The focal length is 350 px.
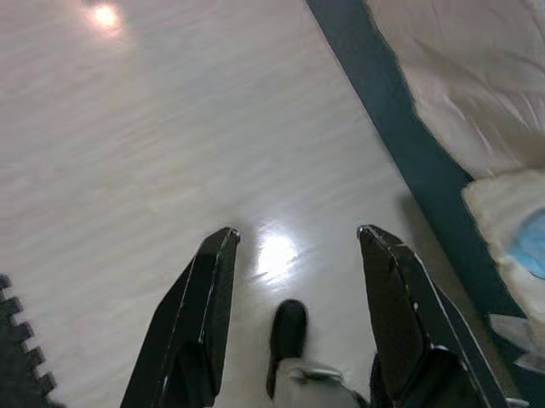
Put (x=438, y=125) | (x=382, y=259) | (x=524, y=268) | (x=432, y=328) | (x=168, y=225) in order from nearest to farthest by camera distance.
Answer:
(x=432, y=328)
(x=382, y=259)
(x=524, y=268)
(x=438, y=125)
(x=168, y=225)

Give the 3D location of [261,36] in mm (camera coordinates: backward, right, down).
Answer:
(-787, -35, -379)

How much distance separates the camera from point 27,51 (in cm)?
81.0

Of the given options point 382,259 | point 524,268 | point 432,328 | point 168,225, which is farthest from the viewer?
point 168,225

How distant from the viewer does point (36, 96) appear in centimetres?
79.2

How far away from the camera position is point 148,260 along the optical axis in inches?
27.40

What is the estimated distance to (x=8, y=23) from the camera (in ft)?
2.68

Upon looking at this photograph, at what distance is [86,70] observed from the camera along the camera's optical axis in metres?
0.80

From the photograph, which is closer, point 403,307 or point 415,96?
point 403,307

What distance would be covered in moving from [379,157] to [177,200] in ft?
1.42

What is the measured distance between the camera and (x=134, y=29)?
31.53 inches

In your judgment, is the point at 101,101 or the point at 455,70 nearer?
the point at 455,70

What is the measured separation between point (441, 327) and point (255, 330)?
65.3cm

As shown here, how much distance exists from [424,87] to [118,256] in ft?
2.07

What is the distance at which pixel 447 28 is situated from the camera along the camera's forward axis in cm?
43.5

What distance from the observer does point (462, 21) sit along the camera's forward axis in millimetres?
414

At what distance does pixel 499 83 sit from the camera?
0.41m

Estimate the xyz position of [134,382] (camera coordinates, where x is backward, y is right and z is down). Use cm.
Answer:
(-6.1, -2.5, 3.2)

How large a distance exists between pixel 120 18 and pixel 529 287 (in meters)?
0.94

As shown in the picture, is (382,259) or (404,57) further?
(404,57)

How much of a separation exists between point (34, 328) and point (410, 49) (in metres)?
0.83

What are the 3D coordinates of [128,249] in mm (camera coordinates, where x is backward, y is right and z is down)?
(-695, -299, 94)

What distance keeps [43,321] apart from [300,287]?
505mm
